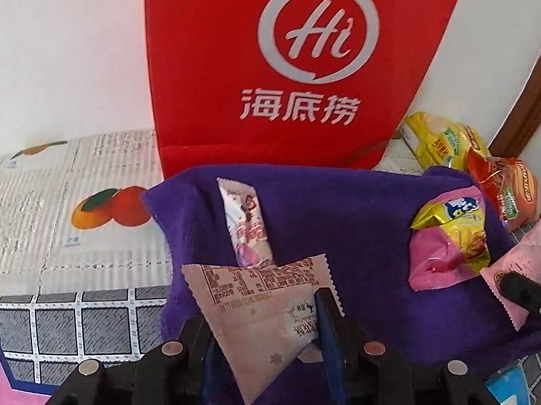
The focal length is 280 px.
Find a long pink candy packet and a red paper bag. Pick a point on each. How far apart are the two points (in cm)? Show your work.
Long pink candy packet: at (247, 228), depth ≈ 20.1 cm
Red paper bag: at (300, 41), depth ≈ 15.9 cm
Offset in the image plane ≈ 12.9 cm
Depth offset = 20.1 − 15.9 = 4.2 cm
Total distance = √(offset in the image plane² + depth offset²) = √(12.9² + 4.2²) = 13.6 cm
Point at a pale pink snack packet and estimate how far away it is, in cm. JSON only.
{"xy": [263, 312], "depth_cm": 9.4}
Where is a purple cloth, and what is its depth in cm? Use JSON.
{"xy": [346, 225], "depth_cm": 24.9}
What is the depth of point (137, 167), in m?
0.27
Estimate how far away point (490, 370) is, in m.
0.16
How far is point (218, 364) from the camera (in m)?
0.08
